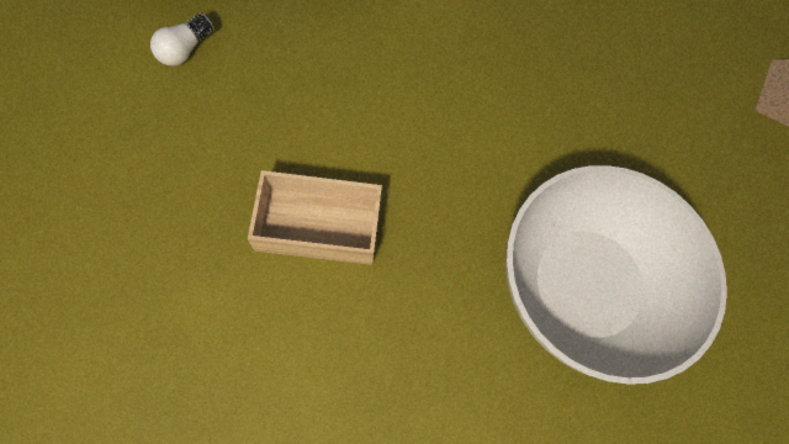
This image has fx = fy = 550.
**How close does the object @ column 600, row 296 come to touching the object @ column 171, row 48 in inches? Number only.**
8.9

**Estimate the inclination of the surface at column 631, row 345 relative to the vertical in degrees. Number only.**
49

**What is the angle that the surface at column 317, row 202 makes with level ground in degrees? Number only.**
0

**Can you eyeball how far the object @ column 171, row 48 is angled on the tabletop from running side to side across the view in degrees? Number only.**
45

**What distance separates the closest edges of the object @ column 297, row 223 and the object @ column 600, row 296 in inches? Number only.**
2.8

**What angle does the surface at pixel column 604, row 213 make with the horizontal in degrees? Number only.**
43

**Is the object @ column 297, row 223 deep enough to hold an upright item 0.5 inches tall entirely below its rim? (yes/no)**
yes

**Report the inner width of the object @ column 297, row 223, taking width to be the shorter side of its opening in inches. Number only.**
1.4

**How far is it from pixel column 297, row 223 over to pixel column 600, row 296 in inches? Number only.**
7.2

